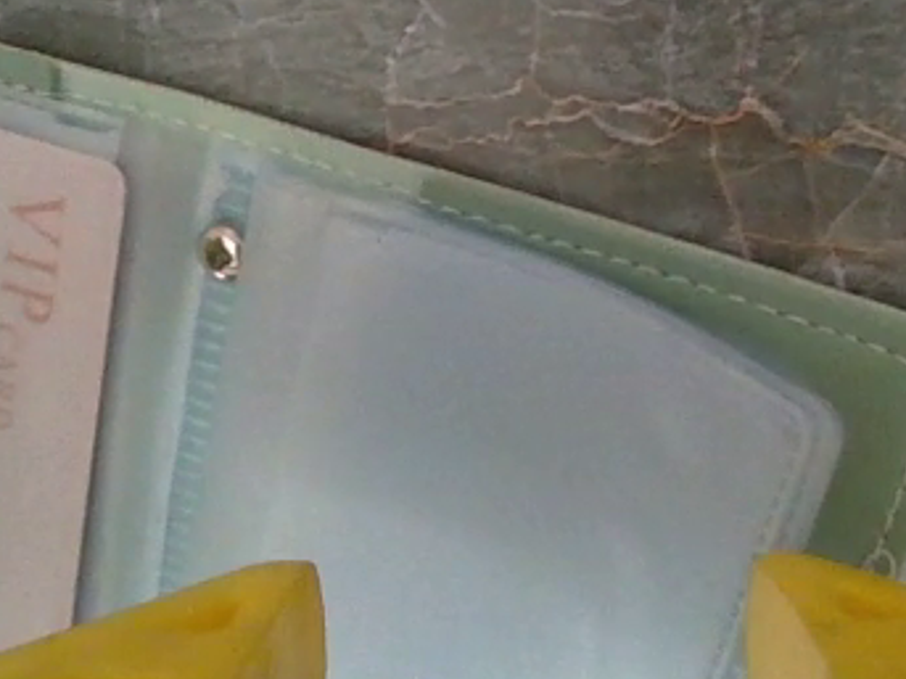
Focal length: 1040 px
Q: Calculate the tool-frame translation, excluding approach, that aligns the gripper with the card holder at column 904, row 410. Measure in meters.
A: Shift 0.039 metres right and 0.008 metres up.
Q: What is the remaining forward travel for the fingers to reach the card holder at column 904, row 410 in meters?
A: About 0.018 metres along the axis.
